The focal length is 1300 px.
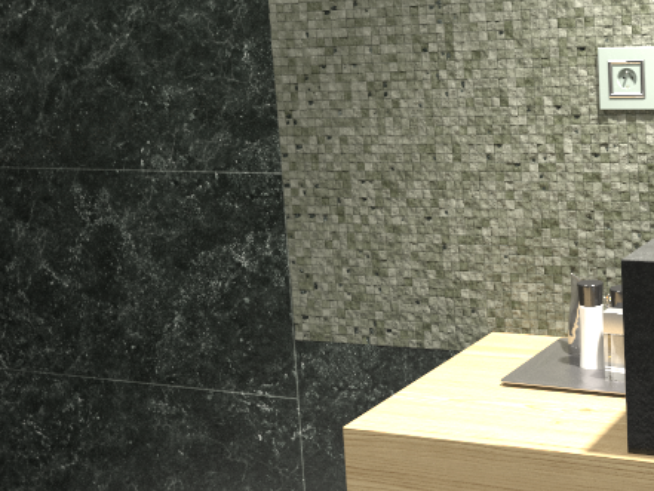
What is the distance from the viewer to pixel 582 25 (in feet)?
8.62

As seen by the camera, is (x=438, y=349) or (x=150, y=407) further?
(x=150, y=407)

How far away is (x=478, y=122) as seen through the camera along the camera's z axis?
2798 millimetres

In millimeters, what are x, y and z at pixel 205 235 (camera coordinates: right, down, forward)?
(-290, -28, 3253)

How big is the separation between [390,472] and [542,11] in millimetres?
1010

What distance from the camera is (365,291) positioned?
3.04 meters

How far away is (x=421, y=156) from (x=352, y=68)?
0.85ft

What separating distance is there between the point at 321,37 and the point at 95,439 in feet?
4.23

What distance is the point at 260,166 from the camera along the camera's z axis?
10.3 feet

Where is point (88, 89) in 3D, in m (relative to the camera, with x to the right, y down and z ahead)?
(-0.59, -0.39, 3.35)

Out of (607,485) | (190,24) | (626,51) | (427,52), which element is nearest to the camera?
(607,485)

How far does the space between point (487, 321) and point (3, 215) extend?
1.41 m

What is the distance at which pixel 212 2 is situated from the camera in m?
3.10

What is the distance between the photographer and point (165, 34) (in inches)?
126

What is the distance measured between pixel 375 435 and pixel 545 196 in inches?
28.2

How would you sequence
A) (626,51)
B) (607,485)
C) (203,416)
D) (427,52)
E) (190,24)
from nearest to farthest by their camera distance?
1. (607,485)
2. (626,51)
3. (427,52)
4. (190,24)
5. (203,416)

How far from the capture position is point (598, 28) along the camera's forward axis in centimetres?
261

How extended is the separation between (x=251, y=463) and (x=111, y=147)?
86 cm

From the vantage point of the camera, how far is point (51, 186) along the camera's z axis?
3.48 m

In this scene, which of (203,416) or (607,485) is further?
(203,416)

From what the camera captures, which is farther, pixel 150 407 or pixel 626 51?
pixel 150 407

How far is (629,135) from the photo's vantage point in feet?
8.60

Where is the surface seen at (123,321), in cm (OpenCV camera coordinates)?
(-51, 19, 344)
